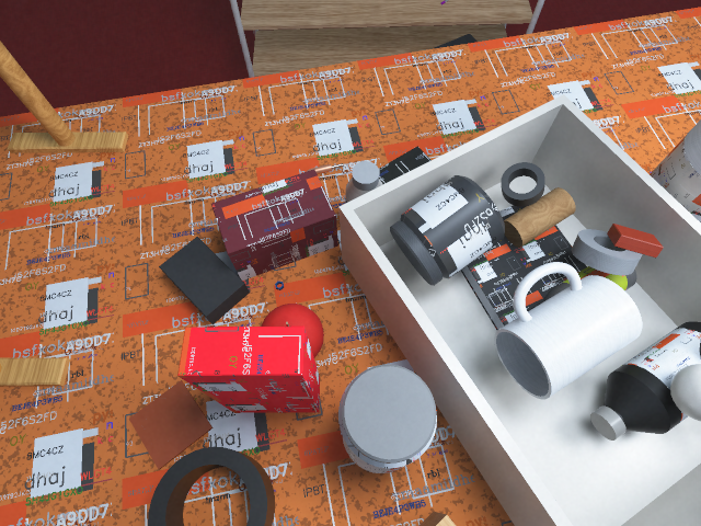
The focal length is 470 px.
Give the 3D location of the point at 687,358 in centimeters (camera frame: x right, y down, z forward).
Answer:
(32.8, 9.3, 45.9)

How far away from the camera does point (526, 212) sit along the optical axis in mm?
540

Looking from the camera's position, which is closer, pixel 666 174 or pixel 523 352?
pixel 523 352

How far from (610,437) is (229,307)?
0.424 metres

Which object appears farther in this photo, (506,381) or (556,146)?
(556,146)

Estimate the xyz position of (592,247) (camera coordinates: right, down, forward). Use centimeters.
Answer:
(24.4, -1.6, 47.5)

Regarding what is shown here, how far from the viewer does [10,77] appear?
0.546 meters

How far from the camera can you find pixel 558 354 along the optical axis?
391 millimetres

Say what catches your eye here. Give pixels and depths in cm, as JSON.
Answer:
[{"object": "mug", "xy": [565, 330], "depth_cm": 39.9}, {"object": "box", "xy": [205, 279], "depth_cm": 54.5}, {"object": "tile", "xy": [170, 424], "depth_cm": 50.0}, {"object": "jar", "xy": [387, 418], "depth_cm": 36.4}]

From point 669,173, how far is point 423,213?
0.839ft

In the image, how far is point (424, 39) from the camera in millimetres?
1564

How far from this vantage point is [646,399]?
0.446 meters

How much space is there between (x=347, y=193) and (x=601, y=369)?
344mm

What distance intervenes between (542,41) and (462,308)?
1.603ft

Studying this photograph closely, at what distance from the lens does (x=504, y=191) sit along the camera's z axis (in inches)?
21.40

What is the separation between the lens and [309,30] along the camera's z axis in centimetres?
159.0

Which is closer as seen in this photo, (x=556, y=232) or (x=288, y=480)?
(x=288, y=480)

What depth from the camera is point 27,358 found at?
0.524 metres
